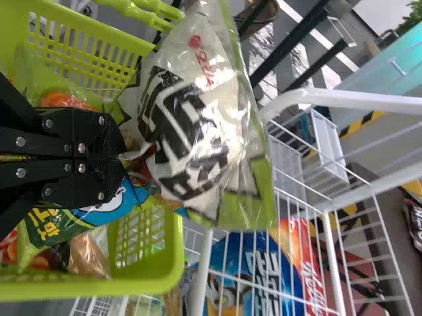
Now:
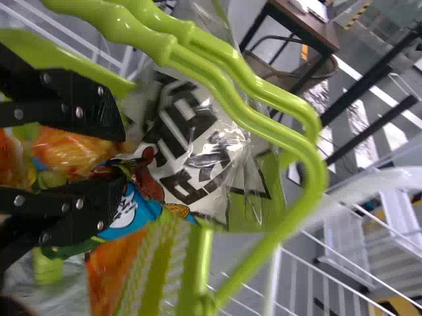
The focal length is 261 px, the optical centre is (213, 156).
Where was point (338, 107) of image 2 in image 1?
[281, 52]
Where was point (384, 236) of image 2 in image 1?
[316, 166]
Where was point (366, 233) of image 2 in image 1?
[304, 167]
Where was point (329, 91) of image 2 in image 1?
[274, 36]
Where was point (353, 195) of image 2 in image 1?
[269, 112]
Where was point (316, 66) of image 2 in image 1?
[257, 9]
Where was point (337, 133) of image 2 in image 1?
[281, 78]
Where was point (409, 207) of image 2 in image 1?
[336, 139]
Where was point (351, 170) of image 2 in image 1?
[293, 113]
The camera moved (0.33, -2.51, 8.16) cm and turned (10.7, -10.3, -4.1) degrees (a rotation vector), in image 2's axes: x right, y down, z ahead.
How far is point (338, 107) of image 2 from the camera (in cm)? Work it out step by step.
Match in image 1: (281, 52)
Lens distortion: small
With the camera's turn undone = (281, 52) rotated by (-10.7, 10.3, 4.1) degrees = (335, 107)
Shift in x = 335 - 338 = -3 px, too small to triangulate
Estimated depth ≈ 182.0 cm
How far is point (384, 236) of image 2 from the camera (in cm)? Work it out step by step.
Match in image 1: (316, 166)
Lens distortion: small
With the camera's turn undone = (316, 166) rotated by (-10.7, 10.3, 4.1) degrees = (376, 229)
Shift in x = 376 - 384 = -8 px, too small to triangulate
Estimated depth ≈ 174.0 cm
